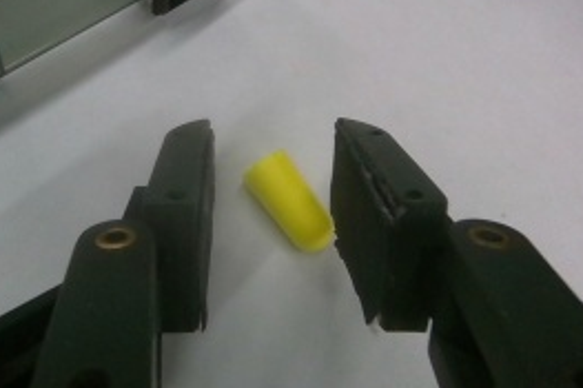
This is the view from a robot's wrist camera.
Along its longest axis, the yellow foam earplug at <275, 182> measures 2.5 cm.
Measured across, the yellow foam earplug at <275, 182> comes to 1.1 cm.
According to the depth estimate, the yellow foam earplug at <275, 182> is 11.3 cm from the camera.
